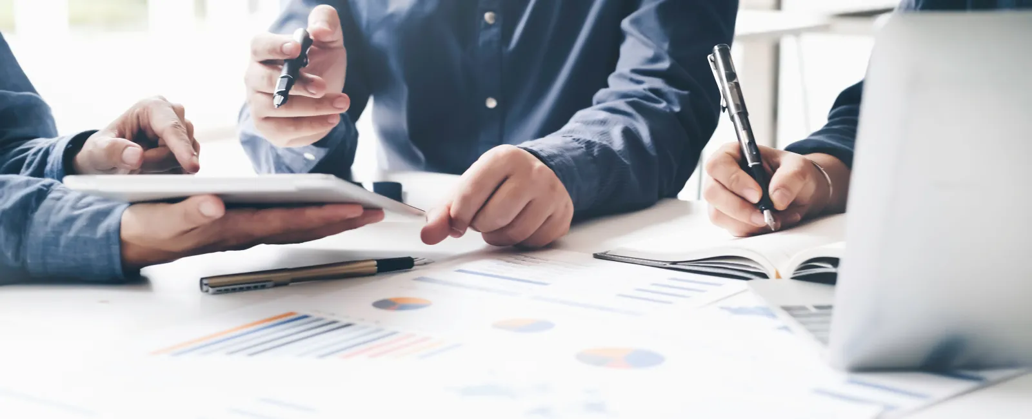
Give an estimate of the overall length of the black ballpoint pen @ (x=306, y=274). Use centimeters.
15.5
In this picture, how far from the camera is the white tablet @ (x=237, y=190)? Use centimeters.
81.2
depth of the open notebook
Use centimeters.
85.2
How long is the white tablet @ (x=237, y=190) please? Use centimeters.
22.8
